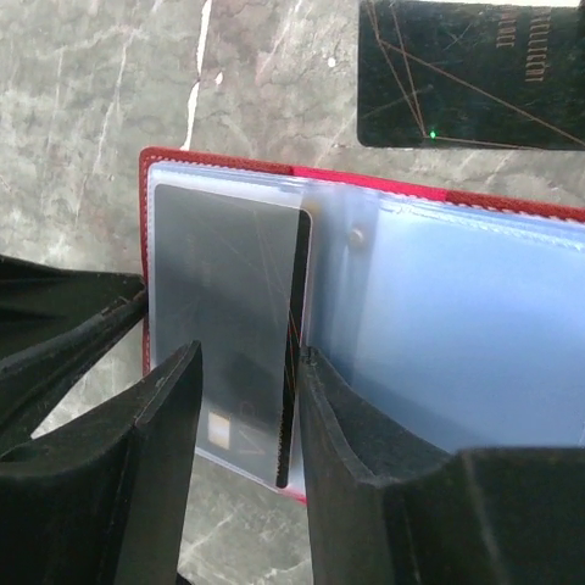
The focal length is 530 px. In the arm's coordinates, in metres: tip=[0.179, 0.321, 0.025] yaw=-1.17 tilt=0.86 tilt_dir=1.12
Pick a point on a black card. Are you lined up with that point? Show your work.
Black card: pixel (489, 76)
Where the gripper would land if lowered straight down: (257, 351)
Offset right in the picture ≈ 0.054 m
Offset up in the picture ≈ 0.072 m
Picture right, in the arm's axes = (cos(yaw), sin(yaw)) = (cos(-1.17), sin(-1.17)) = (0.390, -0.921)
Picture up, in the arm's axes = (-sin(yaw), cos(yaw)) = (0.921, 0.390)
Move = offset right × picture right + offset up × picture up = 0.054 × (0.390, -0.921) + 0.072 × (0.921, 0.390) = (0.087, -0.022) m
New position = tip + move = (0.179, 0.321) + (0.087, -0.022) = (0.266, 0.299) m
Length of the move = √(0.087² + (-0.022)²) = 0.090 m
Lined up (within 0.02 m)? 0.090 ≥ 0.02, so no
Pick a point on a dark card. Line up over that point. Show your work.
Dark card: pixel (230, 243)
Where the gripper would land if lowered straight down: (257, 351)
Offset right in the picture ≈ -0.008 m
Offset up in the picture ≈ 0.030 m
Picture right, in the arm's axes = (cos(yaw), sin(yaw)) = (cos(-1.17), sin(-1.17)) = (0.390, -0.921)
Picture up, in the arm's axes = (-sin(yaw), cos(yaw)) = (0.921, 0.390)
Move = offset right × picture right + offset up × picture up = -0.008 × (0.390, -0.921) + 0.030 × (0.921, 0.390) = (0.025, 0.019) m
New position = tip + move = (0.179, 0.321) + (0.025, 0.019) = (0.204, 0.340) m
Length of the move = √(0.025² + 0.019²) = 0.031 m
Already lined up (within 0.02 m)? 0.031 ≥ 0.02, so no
